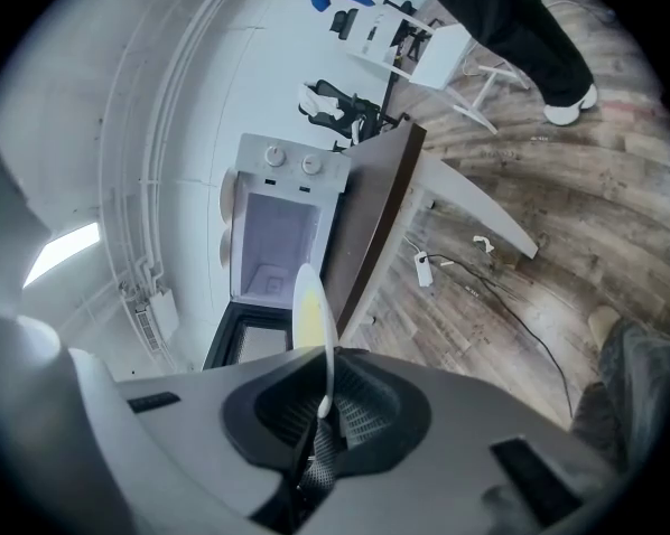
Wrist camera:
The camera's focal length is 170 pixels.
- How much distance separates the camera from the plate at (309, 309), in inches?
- 5.9 in
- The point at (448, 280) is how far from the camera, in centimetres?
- 84.4 cm
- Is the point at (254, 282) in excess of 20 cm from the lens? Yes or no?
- Yes
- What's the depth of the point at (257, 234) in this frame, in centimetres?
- 57.9 cm
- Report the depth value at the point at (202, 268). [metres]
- 2.265 m
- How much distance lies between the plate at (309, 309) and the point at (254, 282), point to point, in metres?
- 0.438 m
